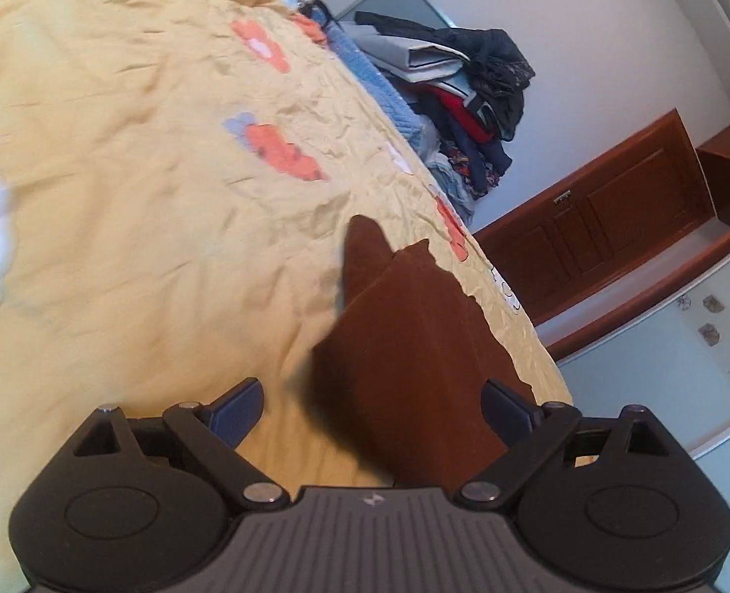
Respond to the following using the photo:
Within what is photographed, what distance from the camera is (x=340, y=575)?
42 millimetres

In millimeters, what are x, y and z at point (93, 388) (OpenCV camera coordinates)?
(-86, 29, 92)

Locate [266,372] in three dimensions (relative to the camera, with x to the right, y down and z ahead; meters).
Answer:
(-0.042, 0.032, 0.154)

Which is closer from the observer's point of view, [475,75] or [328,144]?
[328,144]

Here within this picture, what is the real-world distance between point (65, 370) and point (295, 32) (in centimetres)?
55.0

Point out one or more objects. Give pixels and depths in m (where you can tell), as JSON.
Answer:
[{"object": "yellow flowered bedspread", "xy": [129, 187], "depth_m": 0.136}, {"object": "wooden door", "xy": [601, 232], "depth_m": 2.285}, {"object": "brown sweater", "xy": [407, 341]}]

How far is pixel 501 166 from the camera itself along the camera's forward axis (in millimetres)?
2067

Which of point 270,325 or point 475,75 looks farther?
point 475,75

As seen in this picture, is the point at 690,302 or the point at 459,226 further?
the point at 690,302

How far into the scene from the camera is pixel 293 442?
0.478 ft

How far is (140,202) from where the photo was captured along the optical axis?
0.139m

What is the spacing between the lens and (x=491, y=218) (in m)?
2.478

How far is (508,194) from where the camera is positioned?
2.361m

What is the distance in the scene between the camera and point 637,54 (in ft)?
5.259

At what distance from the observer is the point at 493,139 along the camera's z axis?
188.4 centimetres

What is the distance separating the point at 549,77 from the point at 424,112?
0.982 m

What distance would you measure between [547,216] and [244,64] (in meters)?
2.497

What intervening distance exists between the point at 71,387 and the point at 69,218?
65mm
